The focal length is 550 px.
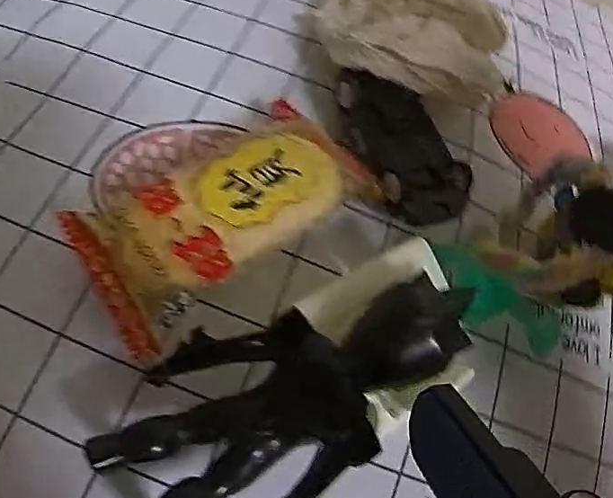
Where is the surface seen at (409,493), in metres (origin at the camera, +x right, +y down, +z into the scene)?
(0.036, 0.077, 0.163)

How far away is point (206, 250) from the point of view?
157 mm

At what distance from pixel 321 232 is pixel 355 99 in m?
0.053

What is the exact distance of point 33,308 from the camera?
0.158 meters

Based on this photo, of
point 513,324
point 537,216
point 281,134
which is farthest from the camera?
point 537,216

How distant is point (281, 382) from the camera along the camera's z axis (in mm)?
133

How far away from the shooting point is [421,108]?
21.3cm

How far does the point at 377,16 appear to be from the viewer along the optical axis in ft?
0.779

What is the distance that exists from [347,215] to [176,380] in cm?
8.9

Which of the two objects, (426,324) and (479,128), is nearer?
(426,324)

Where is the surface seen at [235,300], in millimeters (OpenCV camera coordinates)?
(-23, 17, 179)

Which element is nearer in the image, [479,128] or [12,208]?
[12,208]

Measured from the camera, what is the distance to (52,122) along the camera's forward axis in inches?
7.61

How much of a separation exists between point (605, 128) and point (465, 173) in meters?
0.159

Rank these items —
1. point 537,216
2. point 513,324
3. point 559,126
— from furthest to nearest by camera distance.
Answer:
point 559,126 → point 537,216 → point 513,324

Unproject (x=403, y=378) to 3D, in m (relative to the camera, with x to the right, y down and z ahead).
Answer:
(0.024, 0.031, 0.131)

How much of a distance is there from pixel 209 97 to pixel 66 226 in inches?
3.50

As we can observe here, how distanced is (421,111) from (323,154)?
52mm

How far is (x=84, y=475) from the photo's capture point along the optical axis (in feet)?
0.457

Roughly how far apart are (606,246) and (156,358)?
14.2cm

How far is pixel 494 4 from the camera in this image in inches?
12.84

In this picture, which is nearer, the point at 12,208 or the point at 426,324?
the point at 426,324

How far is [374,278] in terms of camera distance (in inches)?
6.36
